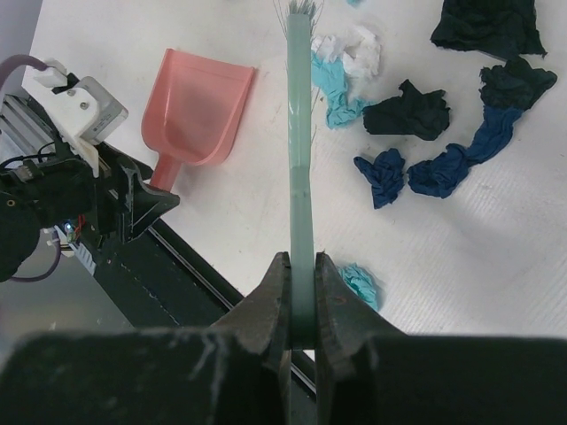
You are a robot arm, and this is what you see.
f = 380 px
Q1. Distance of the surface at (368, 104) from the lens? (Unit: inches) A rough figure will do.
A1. About 14 in

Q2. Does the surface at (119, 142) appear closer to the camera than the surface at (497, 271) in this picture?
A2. No

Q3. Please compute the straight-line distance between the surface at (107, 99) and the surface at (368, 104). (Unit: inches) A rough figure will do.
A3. About 9 in

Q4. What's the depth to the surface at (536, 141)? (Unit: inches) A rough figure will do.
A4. About 11 in

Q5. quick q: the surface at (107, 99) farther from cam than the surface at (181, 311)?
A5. No

